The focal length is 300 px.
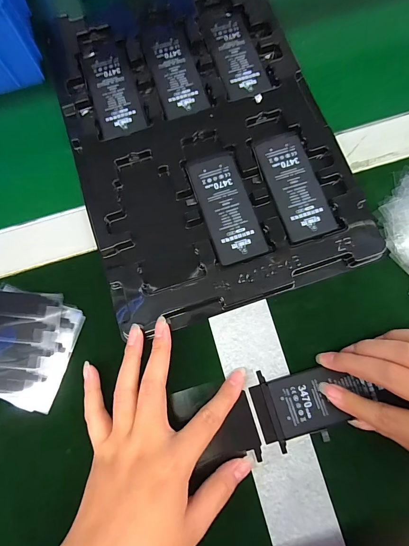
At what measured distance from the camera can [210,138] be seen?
276mm

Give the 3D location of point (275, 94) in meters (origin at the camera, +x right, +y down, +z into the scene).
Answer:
(0.066, -0.167, 0.284)

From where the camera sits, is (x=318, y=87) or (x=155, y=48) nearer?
(x=155, y=48)

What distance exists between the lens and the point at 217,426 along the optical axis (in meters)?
0.21

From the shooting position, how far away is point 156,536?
0.582 ft

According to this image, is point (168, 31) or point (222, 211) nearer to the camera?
point (222, 211)

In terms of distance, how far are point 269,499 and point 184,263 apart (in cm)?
19.2

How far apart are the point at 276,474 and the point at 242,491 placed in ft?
0.12

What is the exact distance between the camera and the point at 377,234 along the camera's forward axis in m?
0.26

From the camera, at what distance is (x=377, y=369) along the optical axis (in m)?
0.21

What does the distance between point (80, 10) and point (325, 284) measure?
0.38m

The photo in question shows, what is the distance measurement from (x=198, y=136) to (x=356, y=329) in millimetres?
217

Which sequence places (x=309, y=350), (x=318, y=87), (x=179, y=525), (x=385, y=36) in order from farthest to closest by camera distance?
(x=318, y=87)
(x=385, y=36)
(x=309, y=350)
(x=179, y=525)

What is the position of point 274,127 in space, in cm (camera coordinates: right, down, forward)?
(6.4, -13.3, 27.9)

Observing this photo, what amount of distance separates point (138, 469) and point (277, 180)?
248 millimetres

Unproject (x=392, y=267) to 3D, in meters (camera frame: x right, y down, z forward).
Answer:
(0.159, -0.005, 0.258)

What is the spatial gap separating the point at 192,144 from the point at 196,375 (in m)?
0.21

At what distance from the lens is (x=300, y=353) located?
0.25 m

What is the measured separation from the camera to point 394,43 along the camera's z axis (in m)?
0.65

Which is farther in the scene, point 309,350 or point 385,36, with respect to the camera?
point 385,36

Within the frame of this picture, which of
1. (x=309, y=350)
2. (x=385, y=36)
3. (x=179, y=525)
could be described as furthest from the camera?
(x=385, y=36)

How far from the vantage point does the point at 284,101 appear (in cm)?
28.3

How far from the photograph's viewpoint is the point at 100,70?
0.30m
